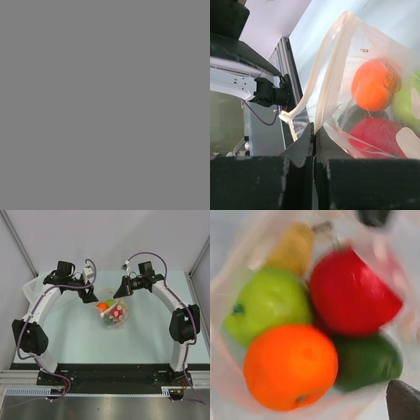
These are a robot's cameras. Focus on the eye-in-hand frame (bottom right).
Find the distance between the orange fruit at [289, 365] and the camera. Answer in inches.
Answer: Somewhere near 9.6 inches.
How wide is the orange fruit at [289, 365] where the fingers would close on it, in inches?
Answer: Best guess: 2.9 inches.
